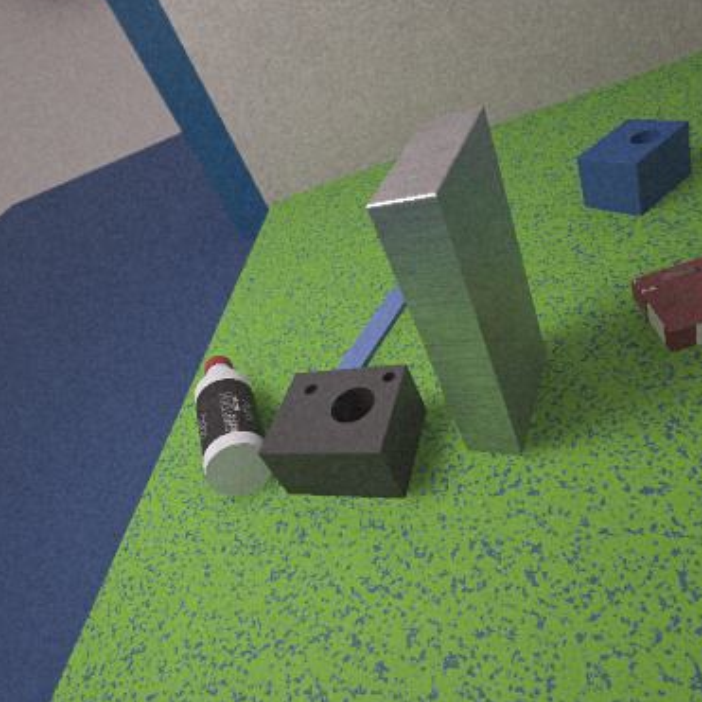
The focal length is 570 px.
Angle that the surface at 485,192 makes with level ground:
90 degrees
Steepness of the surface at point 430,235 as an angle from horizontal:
90 degrees
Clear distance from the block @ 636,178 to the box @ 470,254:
20 centimetres
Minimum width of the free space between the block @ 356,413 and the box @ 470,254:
4 centimetres
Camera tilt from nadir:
54 degrees
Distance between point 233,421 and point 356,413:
10 centimetres
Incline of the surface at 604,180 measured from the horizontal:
90 degrees
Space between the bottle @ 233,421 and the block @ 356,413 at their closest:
1 centimetre
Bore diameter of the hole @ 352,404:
4 centimetres
